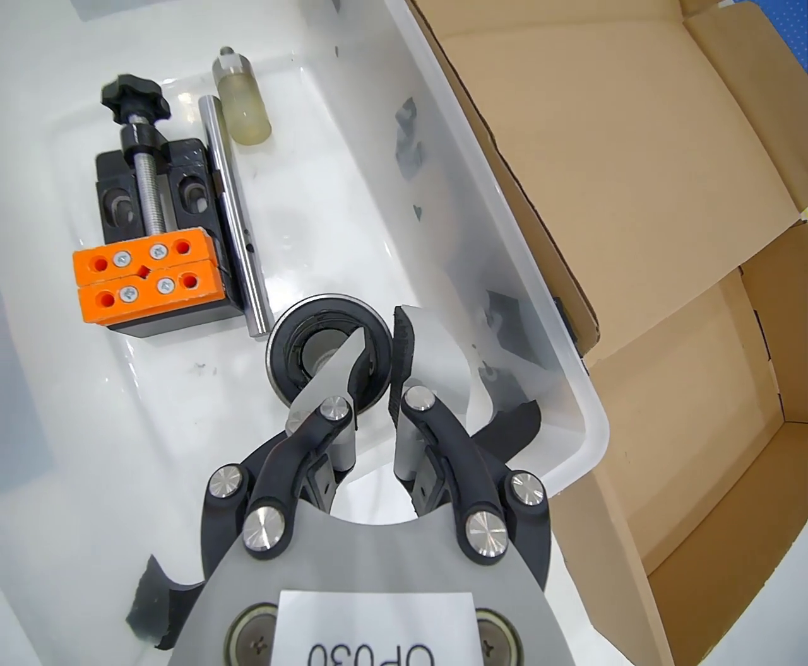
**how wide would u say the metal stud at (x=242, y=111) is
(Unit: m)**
roughly 0.024m

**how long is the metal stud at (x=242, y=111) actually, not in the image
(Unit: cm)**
roughly 6.5cm

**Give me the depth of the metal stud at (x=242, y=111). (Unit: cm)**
roughly 18.1cm

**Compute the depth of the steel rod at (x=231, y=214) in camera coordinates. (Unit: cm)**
roughly 17.9cm

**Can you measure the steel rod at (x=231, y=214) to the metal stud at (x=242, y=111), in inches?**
roughly 2.6in

